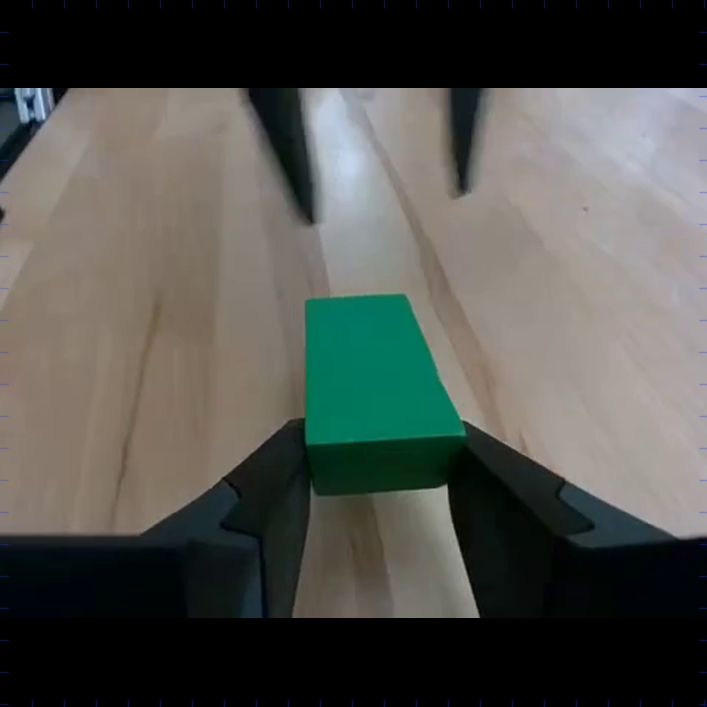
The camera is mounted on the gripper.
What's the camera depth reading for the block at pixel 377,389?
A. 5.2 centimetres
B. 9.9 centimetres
B.
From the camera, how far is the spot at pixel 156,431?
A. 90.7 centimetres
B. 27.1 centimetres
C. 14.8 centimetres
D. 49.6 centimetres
C.
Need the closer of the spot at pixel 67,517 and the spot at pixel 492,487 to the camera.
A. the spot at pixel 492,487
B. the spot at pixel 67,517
A.
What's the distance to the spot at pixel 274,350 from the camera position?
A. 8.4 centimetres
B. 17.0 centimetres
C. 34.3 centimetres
B.
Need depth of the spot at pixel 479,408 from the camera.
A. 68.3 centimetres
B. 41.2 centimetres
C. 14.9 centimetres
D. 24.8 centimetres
C.
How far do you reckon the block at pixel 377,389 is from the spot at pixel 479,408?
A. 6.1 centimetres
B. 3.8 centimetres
A.
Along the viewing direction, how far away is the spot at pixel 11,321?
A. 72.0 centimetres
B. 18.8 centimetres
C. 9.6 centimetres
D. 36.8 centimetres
B.
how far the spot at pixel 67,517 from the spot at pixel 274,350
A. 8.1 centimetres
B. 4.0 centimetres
A.
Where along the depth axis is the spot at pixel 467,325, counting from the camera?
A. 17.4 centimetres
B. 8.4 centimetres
A.
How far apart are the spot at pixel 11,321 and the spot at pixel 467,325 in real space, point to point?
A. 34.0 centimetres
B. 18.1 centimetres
B.
